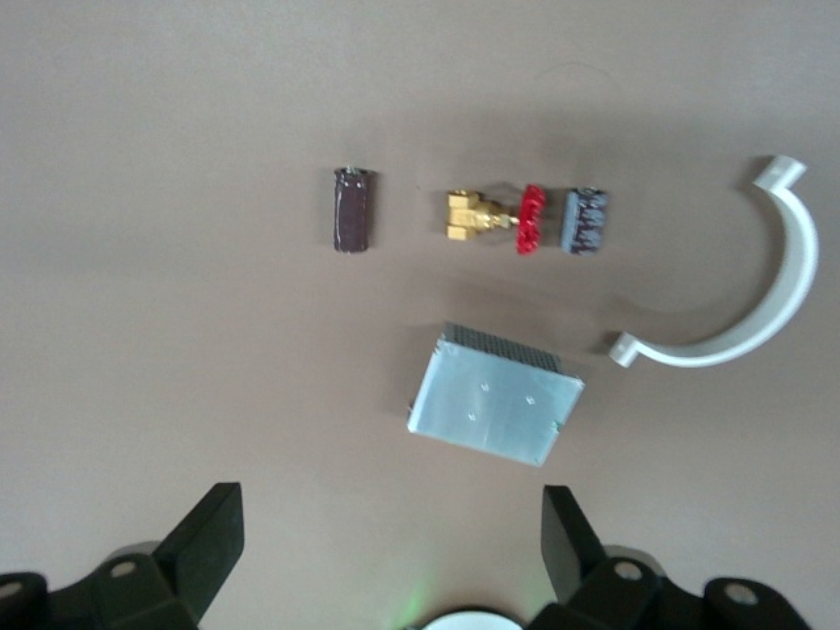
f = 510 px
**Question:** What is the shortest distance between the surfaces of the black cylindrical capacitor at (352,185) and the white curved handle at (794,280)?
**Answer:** 22.7 cm.

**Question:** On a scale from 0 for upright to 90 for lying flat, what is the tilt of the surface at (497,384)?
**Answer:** 89°.

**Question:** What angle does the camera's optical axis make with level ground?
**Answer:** 65°.

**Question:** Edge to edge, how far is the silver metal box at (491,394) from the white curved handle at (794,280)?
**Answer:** 3.3 cm.

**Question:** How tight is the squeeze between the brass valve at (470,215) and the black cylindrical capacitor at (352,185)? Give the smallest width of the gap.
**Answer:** 6.0 cm.

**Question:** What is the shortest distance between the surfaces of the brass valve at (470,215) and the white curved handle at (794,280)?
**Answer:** 13.9 cm.

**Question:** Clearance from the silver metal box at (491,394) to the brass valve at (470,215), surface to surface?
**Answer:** 7.9 cm.

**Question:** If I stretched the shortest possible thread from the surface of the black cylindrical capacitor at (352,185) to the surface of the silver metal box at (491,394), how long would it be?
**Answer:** 9.3 cm.

